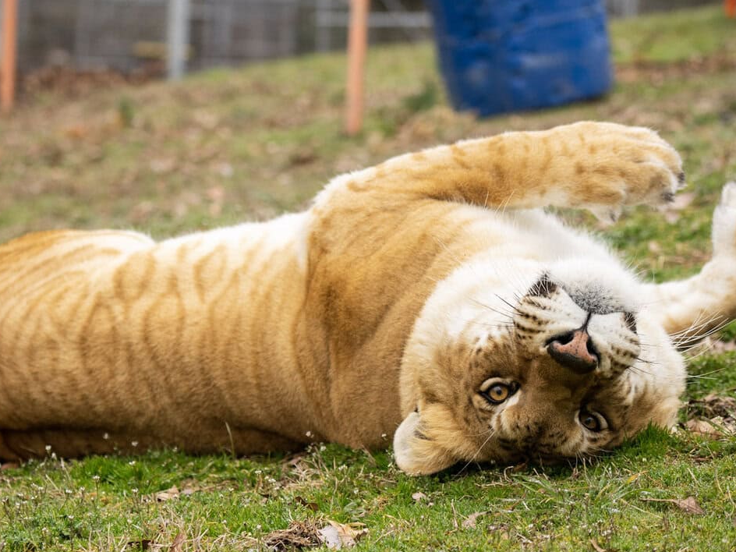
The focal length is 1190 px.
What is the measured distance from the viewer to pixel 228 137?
416 inches

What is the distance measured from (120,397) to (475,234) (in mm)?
1395

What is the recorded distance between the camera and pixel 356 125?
32.1 feet

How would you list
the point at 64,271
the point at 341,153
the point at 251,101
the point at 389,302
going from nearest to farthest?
the point at 389,302 < the point at 64,271 < the point at 341,153 < the point at 251,101

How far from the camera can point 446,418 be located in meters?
3.67

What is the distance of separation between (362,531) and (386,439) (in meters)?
0.65

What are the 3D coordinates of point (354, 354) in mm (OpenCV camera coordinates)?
(-47, 265, 4036)

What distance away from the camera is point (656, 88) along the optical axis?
9.68 m

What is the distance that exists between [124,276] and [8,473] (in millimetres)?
860

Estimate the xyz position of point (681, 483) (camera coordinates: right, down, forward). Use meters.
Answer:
(0.88, 0.58, 3.41)

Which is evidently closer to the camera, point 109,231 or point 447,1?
point 109,231

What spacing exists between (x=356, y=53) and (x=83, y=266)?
5.47m

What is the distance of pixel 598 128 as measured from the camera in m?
4.14

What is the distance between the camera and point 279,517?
140 inches

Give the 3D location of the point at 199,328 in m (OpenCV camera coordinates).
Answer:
(-0.61, 0.19, 4.27)

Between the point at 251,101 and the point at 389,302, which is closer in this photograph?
the point at 389,302

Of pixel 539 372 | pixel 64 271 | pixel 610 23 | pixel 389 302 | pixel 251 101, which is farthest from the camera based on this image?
pixel 610 23

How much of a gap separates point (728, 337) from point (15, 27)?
13077 mm

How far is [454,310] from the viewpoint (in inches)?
150

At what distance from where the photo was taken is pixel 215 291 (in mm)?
4410

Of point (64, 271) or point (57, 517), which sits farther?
point (64, 271)

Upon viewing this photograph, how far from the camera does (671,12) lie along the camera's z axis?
1638cm

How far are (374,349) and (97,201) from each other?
5.28 metres
